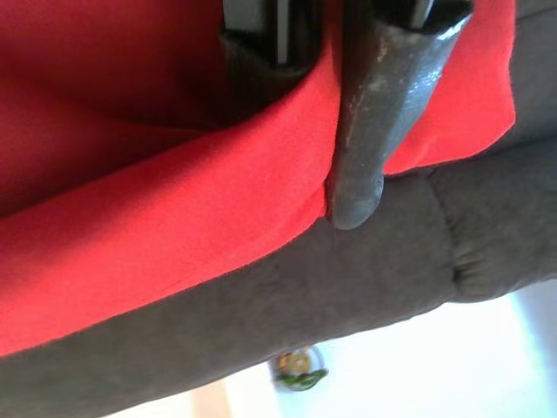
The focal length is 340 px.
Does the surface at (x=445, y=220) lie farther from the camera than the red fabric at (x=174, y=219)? Yep
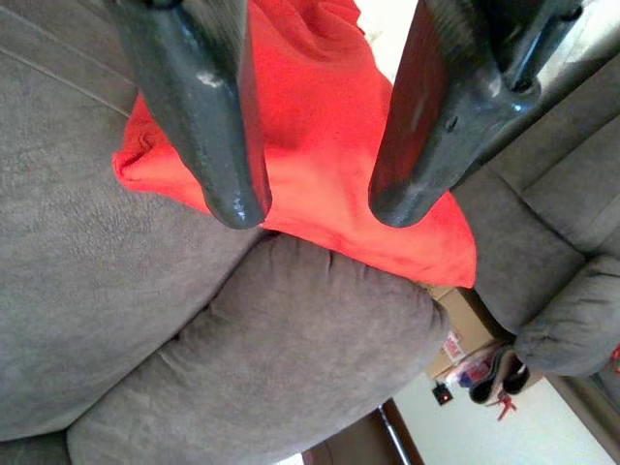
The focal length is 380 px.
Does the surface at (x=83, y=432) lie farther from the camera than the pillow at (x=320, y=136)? Yep
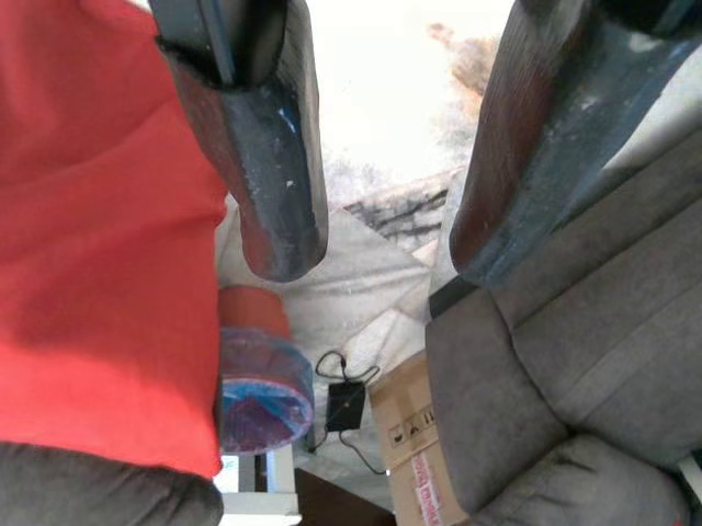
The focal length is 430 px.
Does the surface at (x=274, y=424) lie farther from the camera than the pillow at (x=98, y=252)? Yep
